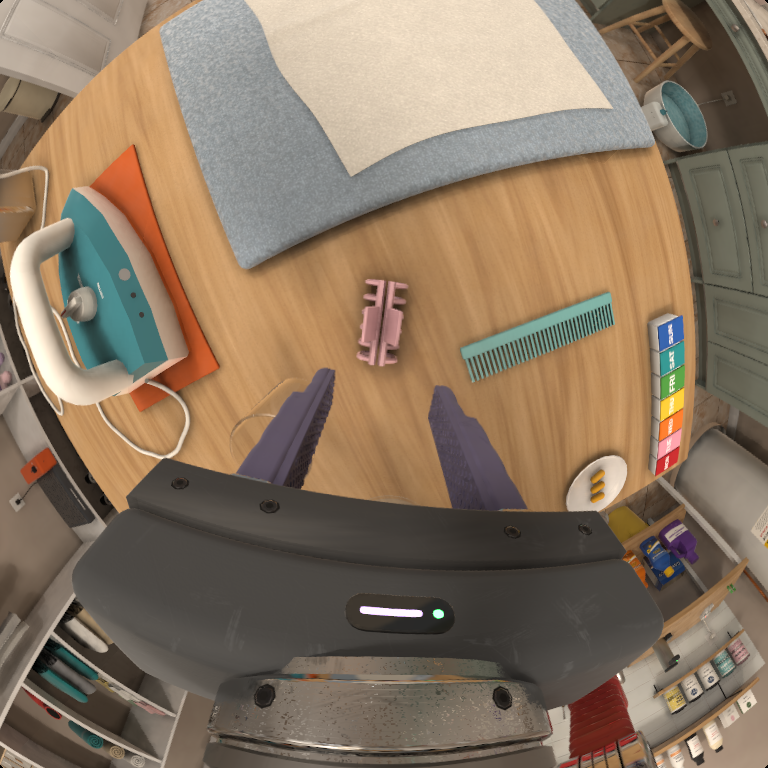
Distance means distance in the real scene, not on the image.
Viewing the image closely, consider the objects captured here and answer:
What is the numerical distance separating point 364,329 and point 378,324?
18mm

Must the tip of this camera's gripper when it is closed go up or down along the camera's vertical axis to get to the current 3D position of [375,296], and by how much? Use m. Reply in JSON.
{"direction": "up", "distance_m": 0.077}

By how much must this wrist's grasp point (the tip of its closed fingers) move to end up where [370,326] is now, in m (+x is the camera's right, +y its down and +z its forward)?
(-0.010, -0.051, 0.043)

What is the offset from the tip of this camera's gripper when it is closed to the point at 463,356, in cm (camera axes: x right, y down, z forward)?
(7.4, -3.2, 8.5)

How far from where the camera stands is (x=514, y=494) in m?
0.103

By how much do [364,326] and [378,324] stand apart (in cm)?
1.7

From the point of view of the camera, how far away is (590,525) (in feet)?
0.241

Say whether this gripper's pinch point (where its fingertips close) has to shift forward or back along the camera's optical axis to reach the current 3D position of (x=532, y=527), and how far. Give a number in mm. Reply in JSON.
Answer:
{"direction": "back", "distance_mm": 136}

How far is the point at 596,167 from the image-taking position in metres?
0.228

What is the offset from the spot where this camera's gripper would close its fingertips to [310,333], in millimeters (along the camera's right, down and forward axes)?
(-66, -53, 82)

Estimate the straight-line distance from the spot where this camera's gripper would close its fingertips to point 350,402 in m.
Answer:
0.111

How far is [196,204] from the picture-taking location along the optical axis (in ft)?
0.798

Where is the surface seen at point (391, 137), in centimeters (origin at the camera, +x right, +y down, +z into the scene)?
(0.6, -20.1, 21.3)

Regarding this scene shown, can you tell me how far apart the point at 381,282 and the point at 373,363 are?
0.067m

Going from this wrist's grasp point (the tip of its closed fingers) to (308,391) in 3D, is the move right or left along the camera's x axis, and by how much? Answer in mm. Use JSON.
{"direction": "left", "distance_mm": 37}

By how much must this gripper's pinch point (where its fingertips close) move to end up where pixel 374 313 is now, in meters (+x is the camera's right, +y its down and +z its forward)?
(-0.007, -0.062, 0.042)

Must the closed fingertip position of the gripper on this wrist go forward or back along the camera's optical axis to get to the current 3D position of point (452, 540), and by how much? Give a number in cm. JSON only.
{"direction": "back", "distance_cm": 14.2}

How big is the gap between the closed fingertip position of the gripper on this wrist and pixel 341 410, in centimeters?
11.7

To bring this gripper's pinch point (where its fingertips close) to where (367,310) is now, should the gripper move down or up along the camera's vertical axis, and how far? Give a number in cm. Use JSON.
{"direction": "up", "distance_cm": 6.2}

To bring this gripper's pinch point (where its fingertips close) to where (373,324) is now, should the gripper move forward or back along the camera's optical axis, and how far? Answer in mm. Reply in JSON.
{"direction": "forward", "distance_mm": 45}
